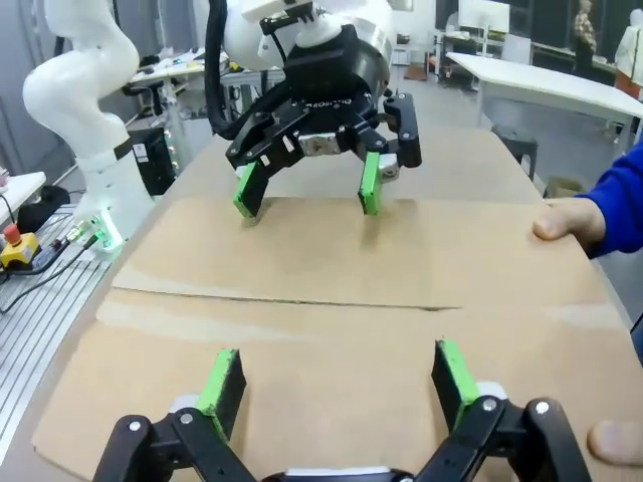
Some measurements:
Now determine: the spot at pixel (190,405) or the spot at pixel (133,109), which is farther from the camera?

spot at pixel (133,109)

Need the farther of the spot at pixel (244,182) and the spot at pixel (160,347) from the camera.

spot at pixel (244,182)

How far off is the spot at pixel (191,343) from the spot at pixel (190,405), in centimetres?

8.8

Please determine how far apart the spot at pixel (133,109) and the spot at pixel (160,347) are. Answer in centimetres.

441.4

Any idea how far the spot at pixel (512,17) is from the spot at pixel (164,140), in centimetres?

558.6

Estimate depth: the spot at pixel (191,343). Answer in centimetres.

18.9

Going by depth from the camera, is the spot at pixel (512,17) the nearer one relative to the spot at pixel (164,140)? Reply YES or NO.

NO

